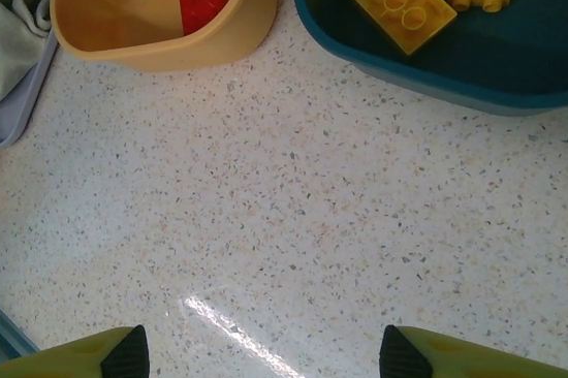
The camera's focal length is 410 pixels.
moving the gripper 3in forward: do the fingertips end up past the dark teal tub at (514, 62)?
(A) Yes
(B) No
(B)
Where the dark teal tub at (514, 62) currently is, that's where the yellow brick at (406, 8) should go; what's the move in the camera's left/right, up/down and forward/back directions?
(A) right by 2.2in / down by 1.3in / back by 0.2in
(B) right by 2.2in / up by 1.3in / back by 0.2in
(C) left by 2.2in / down by 1.3in / back by 0.2in
(D) left by 2.2in / up by 1.3in / back by 0.2in
(A)
